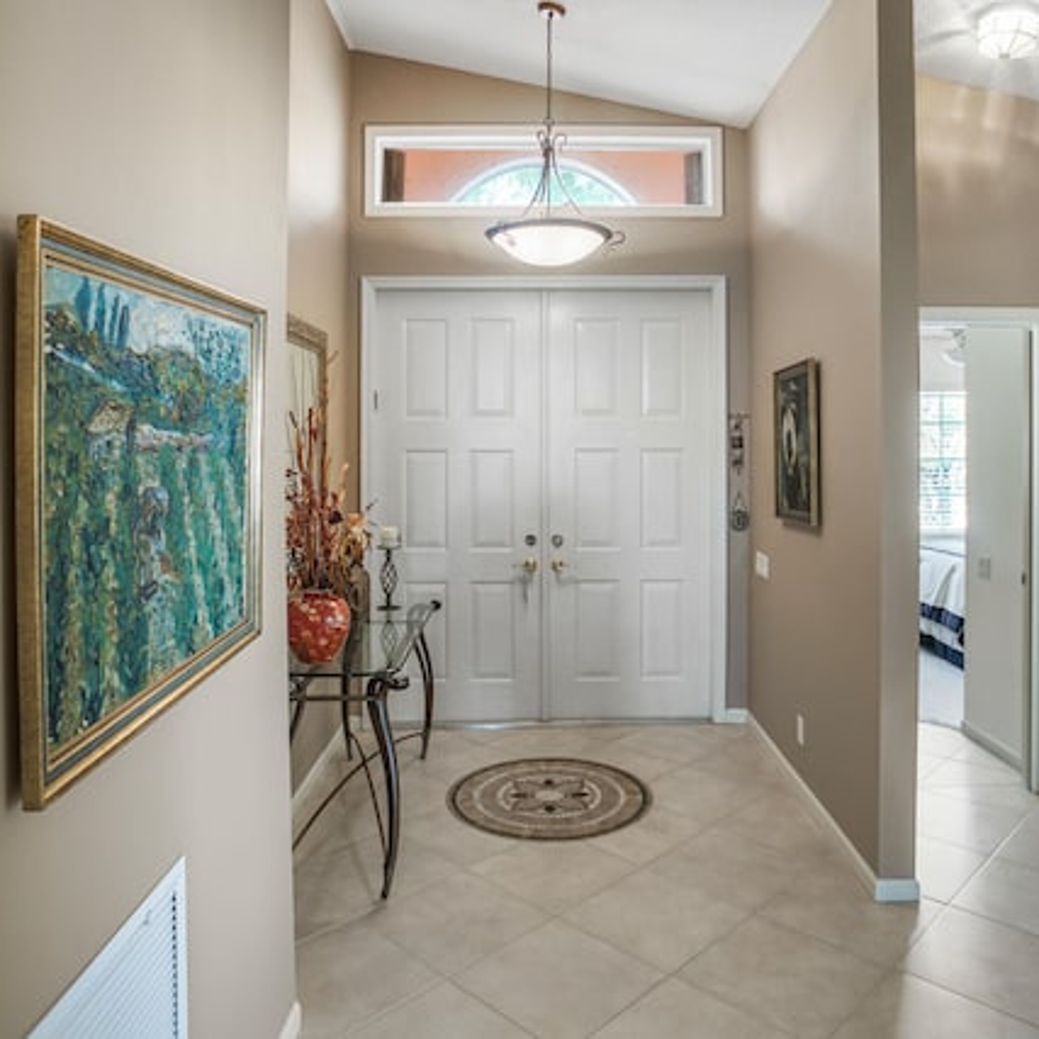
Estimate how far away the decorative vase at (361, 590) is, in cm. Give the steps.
Opposite edges: (361, 567), (363, 619)
True size ≈ 24.8 cm
Apparent size = √((363 − 361)² + (619 − 567)²) = 52 px
Focal length ≈ 850 px
Distance = focal length × true size / apparent size = 850 × 24.8 / 52 = 405.4 cm
